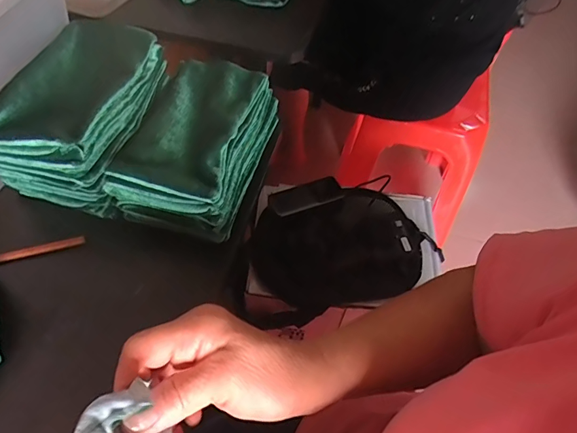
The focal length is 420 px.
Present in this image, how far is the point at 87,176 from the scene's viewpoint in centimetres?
33.9

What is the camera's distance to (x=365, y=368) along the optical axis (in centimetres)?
28.6

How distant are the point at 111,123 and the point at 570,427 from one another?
0.38m

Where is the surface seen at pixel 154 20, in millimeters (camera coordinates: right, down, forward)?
(-202, -296, 629)

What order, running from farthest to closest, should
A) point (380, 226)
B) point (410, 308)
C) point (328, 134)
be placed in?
point (328, 134) → point (380, 226) → point (410, 308)

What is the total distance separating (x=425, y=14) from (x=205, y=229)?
0.55 m

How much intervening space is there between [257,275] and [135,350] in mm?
420

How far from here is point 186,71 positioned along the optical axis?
1.378ft

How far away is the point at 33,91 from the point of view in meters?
0.36

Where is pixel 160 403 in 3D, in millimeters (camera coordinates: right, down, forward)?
(-71, 103, 230)

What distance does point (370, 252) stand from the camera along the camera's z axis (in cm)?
67.1

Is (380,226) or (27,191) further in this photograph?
(380,226)

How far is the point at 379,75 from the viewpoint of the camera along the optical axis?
1.01 m

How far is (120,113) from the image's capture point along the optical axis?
37.4 centimetres

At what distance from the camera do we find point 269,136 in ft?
1.45

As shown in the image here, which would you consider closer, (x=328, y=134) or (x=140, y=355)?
(x=140, y=355)

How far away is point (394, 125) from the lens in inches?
35.07

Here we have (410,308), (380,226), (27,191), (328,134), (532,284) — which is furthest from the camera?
(328,134)

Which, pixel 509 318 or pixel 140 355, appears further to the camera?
pixel 509 318

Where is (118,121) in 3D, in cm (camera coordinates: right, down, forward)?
(-15.3, -8.5, 37.3)

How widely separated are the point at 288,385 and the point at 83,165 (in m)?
0.23

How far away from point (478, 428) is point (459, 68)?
0.72 m

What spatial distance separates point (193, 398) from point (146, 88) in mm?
294
